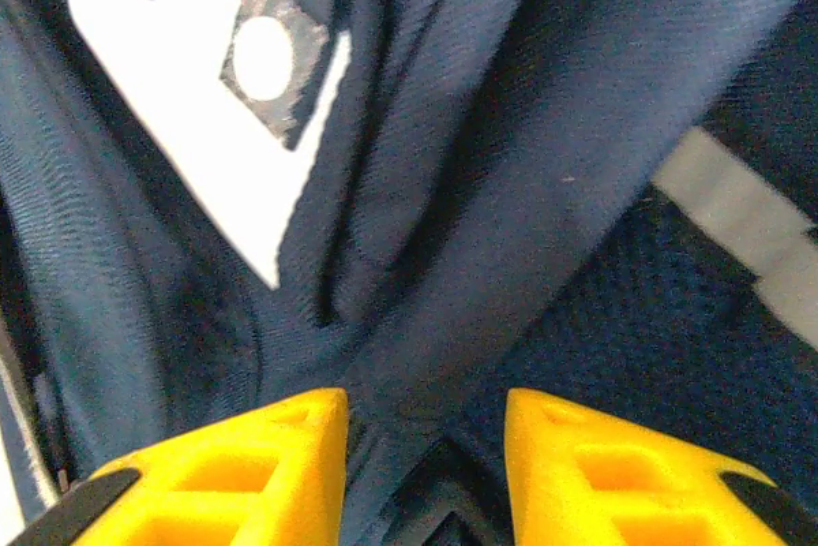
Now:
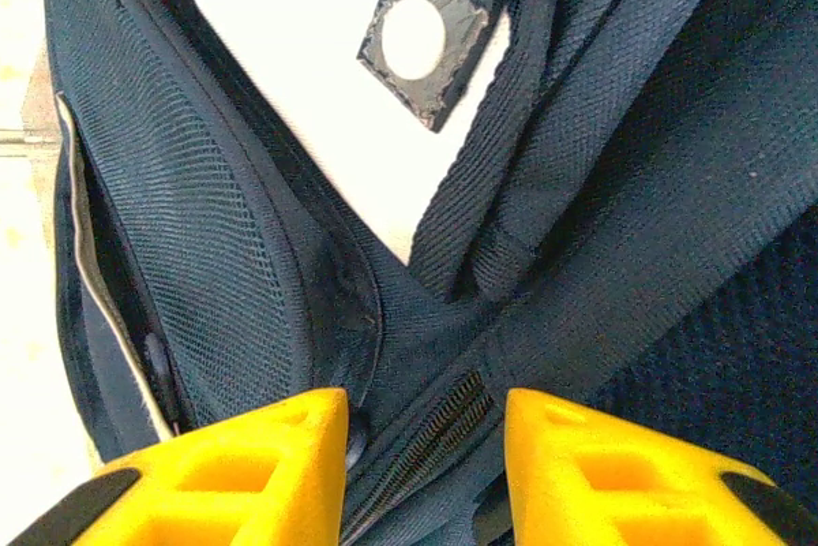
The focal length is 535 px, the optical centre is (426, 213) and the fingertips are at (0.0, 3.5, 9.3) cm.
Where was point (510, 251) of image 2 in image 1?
[364, 271]
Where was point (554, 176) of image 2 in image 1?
[397, 190]
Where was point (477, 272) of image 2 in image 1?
[337, 293]
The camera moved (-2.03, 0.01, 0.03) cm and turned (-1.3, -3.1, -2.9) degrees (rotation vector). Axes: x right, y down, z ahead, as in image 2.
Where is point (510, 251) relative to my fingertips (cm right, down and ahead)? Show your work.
Match in image 1: (364, 271)
Lens distortion: small
Without the rotation = (364, 271) rotated by (1.3, 3.1, 2.9) degrees = (391, 256)
Parallax in x = 391 - 510 = -119 px
Pixels from centre = 391 - 426 = -35 px
Depth = (focal length * move right - pixels from centre * move ahead) / parallax = (535 * (-2.03) - (-35) * 0.03) / (-119) = (-1086.05 - (-1.05)) / (-119) = -1085 / (-119) = 9.1 cm
Right of the camera = (x - centre x) * depth / focal length = (510 - 426) * 9.1 / 535 = 1.4 cm
Down from the camera = (y - centre y) * depth / focal length = (251 - 213) * 9.1 / 535 = 0.6 cm
Offset = (right, down, depth) - fingertips = (1.4, 0.6, 9.1) - (0.0, 3.5, 9.3) = (1.4, -2.9, -0.2) cm
Between the fingers? no
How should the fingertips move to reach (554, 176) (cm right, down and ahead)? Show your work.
Match in image 1: (397, 190)
Lens distortion: small
Without the rotation = (397, 190) rotated by (1.3, 3.1, 2.9) degrees = (427, 177)
Parallax in x = 427 - 554 = -127 px
Pixels from centre = 427 - 426 = 1 px
Depth = (focal length * move right - pixels from centre * move ahead) / parallax = (535 * (-2.03) - 1 * 0.03) / (-127) = (-1086.05 - 0.03) / (-127) = -1086.08 / (-127) = 8.6 cm
Right of the camera = (x - centre x) * depth / focal length = (554 - 426) * 8.6 / 535 = 2.1 cm
Down from the camera = (y - centre y) * depth / focal length = (176 - 213) * 8.6 / 535 = -0.6 cm
Offset = (right, down, depth) - fingertips = (2.1, -0.6, 8.6) - (0.0, 3.5, 9.3) = (2.1, -4.1, -0.7) cm
Between the fingers? no
